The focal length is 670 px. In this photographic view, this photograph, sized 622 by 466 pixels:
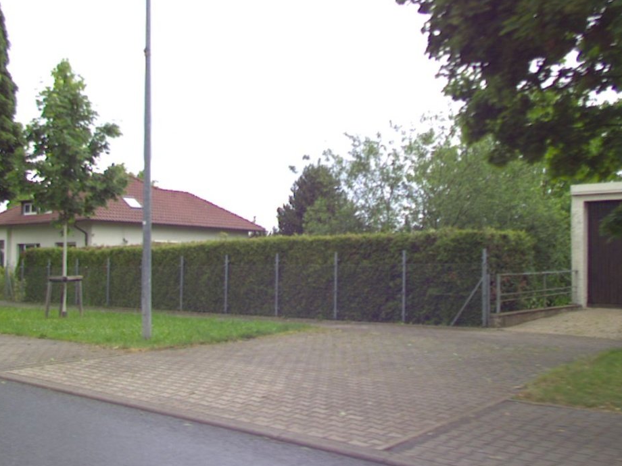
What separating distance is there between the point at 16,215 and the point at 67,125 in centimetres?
2881

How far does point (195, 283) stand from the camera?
18.9 m

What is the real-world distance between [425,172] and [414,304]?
18.7ft

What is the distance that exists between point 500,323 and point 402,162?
6726 millimetres

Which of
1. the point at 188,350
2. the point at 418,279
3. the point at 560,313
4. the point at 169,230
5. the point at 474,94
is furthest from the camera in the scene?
the point at 169,230

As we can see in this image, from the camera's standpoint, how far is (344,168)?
20.0 meters

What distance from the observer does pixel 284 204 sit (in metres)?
67.4

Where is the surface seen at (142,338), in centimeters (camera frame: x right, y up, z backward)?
(-288, -176, -1138)

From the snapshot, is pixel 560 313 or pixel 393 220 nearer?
pixel 560 313

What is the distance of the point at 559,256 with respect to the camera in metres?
18.6

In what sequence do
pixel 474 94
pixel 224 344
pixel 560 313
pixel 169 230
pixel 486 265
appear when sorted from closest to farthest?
pixel 474 94, pixel 224 344, pixel 486 265, pixel 560 313, pixel 169 230

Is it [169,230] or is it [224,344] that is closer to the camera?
[224,344]

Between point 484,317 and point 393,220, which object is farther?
point 393,220

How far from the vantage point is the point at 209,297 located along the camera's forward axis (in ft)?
60.7

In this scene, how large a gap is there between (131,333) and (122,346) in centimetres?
123

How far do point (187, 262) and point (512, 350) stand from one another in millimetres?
11250

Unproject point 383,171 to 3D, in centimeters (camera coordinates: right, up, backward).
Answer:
(178, 150, -1695)

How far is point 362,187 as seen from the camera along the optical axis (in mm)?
20114

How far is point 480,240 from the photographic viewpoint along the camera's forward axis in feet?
44.4

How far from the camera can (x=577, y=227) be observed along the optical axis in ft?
56.1

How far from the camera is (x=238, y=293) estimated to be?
17.8m

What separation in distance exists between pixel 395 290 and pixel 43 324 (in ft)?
24.9

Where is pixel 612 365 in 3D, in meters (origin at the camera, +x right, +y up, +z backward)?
(3.63, -1.56, -8.34)
